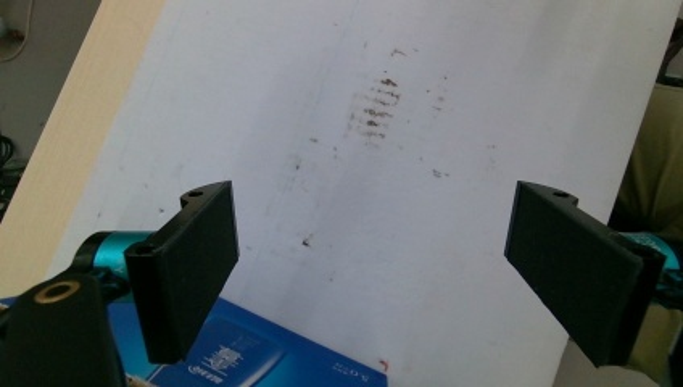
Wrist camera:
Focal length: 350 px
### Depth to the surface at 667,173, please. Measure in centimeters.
About 45.5 cm.

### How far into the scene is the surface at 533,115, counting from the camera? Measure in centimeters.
About 33.6 cm.

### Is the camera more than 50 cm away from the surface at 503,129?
No.

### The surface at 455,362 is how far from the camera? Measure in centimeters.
About 32.0 cm.

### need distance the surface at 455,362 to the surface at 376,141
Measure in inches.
About 8.7 in.

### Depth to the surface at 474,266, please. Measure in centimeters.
About 32.7 cm.

